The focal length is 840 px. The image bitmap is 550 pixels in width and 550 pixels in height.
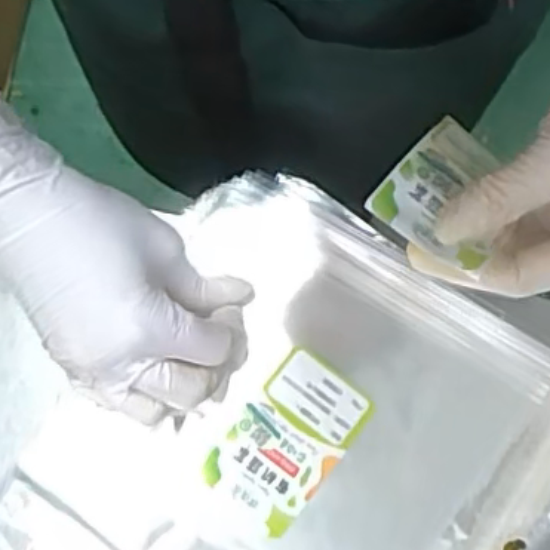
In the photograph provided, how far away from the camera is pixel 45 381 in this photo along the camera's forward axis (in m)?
0.411

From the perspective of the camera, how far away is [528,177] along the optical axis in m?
0.301

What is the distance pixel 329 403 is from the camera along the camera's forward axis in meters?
0.395

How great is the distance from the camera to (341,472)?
0.395m

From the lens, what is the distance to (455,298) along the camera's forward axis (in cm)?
41.2

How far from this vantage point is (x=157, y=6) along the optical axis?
414mm

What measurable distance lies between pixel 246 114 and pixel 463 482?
0.247 meters

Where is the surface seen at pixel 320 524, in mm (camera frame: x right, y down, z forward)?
(22, 116, 388)

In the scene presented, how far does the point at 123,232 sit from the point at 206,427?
4.10 inches

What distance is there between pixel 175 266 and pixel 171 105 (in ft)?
0.581

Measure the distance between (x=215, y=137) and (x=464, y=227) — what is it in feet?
0.830

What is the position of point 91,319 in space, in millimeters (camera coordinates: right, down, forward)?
(-74, 18, 345)

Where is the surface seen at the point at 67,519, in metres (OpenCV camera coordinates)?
(-0.097, 0.115, 0.402)

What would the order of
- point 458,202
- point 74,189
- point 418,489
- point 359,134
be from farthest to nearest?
point 359,134, point 418,489, point 74,189, point 458,202

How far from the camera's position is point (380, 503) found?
389mm

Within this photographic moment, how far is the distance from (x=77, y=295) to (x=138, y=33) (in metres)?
0.167

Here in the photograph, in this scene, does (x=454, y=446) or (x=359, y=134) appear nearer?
(x=454, y=446)

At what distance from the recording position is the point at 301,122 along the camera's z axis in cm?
49.0

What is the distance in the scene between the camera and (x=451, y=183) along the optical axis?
0.334m

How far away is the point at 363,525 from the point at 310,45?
235mm

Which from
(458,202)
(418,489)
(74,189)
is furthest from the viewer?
(418,489)

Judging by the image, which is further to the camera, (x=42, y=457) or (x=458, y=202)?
(x=42, y=457)
